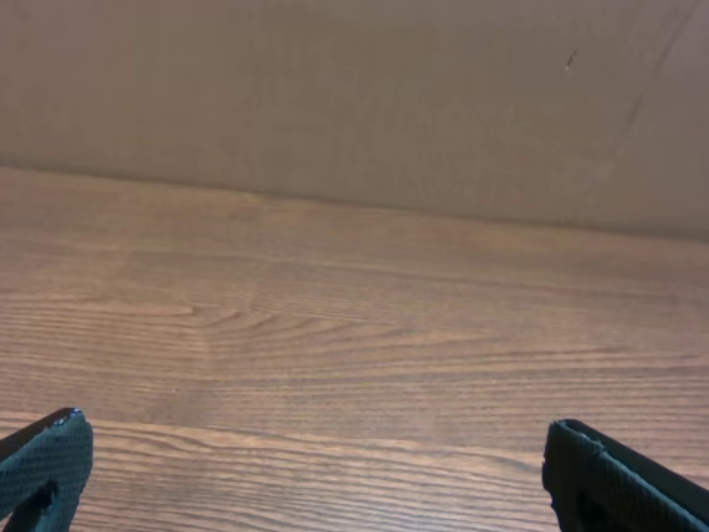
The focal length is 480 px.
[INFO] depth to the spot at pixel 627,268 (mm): 573
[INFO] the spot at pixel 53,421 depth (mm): 82
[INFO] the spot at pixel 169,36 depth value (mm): 494
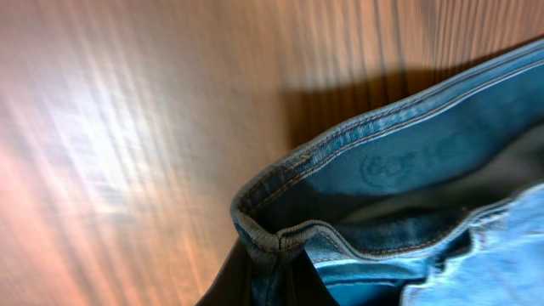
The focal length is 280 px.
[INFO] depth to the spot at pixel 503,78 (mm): 119
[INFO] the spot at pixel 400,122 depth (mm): 121
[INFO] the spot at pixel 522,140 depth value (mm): 127
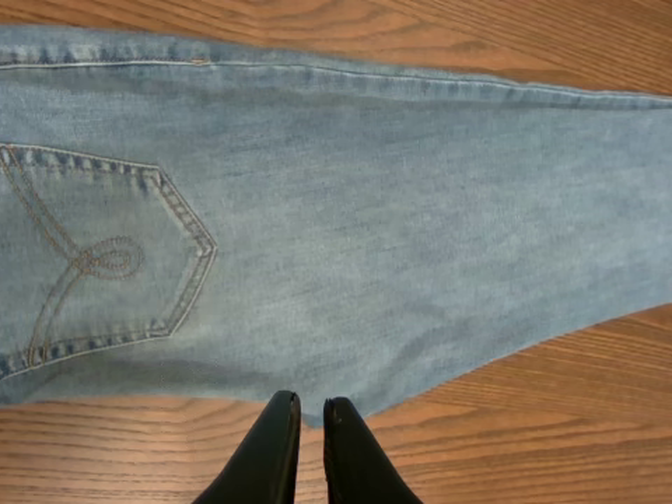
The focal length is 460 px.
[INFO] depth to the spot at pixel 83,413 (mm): 289
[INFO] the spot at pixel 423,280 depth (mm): 352
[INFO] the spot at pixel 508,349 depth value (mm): 379
